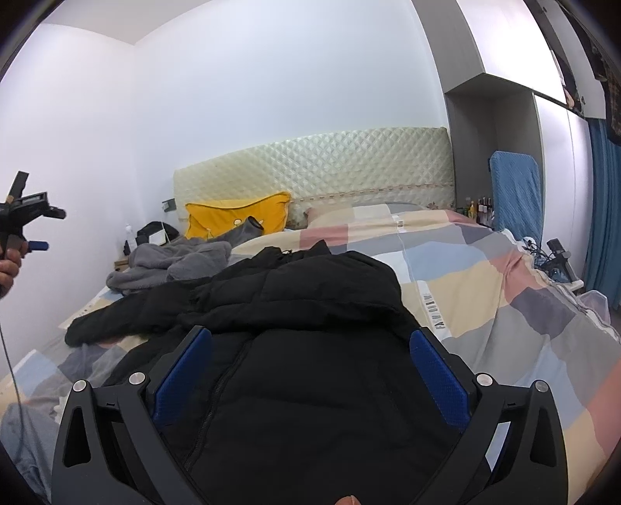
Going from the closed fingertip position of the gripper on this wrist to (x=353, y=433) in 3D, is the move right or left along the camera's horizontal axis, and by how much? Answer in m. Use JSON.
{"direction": "right", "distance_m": 0.043}

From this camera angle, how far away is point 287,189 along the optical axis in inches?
51.11

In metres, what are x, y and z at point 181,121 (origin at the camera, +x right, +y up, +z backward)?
(-0.900, 0.974, -1.314)

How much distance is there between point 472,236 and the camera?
72.0 centimetres

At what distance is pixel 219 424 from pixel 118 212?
71.26 inches

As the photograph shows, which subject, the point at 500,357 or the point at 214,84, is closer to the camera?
the point at 500,357

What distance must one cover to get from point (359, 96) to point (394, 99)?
0.213 meters

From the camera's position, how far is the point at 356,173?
122.5cm

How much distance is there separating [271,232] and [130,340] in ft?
2.679

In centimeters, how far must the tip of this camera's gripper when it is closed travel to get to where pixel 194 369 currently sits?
6.6

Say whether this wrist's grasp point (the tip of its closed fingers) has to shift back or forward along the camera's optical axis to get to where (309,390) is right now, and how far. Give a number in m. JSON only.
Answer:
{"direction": "forward", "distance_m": 0.115}

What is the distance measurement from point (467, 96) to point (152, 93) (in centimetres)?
224.2

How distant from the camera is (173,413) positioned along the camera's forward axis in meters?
0.065

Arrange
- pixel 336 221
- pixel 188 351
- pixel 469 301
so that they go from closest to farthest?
pixel 188 351 < pixel 469 301 < pixel 336 221

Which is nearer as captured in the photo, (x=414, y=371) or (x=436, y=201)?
(x=414, y=371)

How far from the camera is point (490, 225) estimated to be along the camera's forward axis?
111.4 cm

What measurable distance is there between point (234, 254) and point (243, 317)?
553 mm

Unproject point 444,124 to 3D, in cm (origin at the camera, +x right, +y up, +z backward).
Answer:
(83.1, 81.9, -110.9)

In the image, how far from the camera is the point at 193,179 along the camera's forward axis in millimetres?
1343

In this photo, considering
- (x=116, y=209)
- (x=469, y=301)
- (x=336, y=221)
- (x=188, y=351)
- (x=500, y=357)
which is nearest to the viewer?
(x=188, y=351)

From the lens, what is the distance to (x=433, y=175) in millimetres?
1164

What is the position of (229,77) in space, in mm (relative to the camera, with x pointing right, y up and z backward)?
(-520, 1199, -1185)

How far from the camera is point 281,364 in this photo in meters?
0.288

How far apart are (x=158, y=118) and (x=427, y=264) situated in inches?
76.98

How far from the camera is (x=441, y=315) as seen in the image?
41.4 cm

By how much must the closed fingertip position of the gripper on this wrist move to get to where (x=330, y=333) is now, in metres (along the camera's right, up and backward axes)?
(0.035, -0.082, -0.239)

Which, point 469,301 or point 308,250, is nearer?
point 469,301
